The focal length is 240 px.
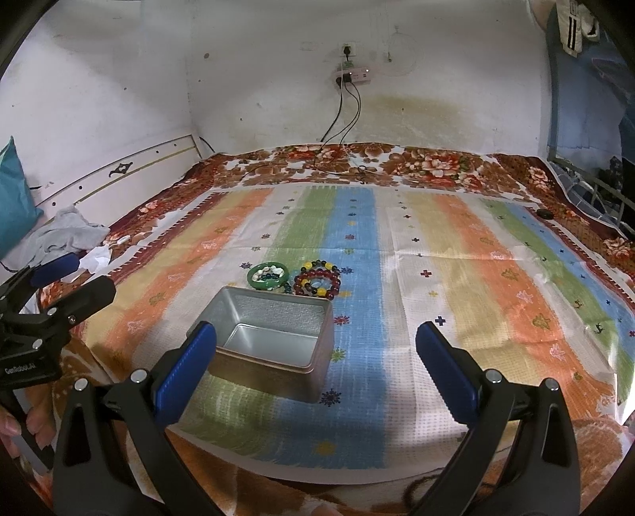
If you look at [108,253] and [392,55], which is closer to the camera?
[108,253]

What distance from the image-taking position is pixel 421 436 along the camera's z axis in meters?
0.17

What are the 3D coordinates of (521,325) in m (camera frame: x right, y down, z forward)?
(0.309, 0.104, 0.262)

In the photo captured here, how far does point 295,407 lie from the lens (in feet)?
0.72

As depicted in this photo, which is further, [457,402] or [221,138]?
[221,138]

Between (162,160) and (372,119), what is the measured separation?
1.11 metres

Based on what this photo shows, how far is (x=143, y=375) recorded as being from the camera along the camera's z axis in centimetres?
6.2

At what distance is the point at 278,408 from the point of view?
0.22 metres

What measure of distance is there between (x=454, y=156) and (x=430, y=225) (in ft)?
2.04

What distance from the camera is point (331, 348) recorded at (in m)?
0.27

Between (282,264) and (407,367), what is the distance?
0.29 meters

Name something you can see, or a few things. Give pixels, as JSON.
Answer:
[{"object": "green bangle", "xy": [268, 276]}]

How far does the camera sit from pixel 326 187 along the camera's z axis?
0.82m

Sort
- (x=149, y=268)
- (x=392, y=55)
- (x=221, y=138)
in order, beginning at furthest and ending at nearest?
(x=221, y=138)
(x=392, y=55)
(x=149, y=268)

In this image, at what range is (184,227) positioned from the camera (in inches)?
24.96

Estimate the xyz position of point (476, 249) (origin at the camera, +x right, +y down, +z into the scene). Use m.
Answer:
(0.347, -0.016, 0.451)

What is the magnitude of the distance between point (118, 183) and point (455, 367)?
1.23m

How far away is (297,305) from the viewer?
0.903 feet
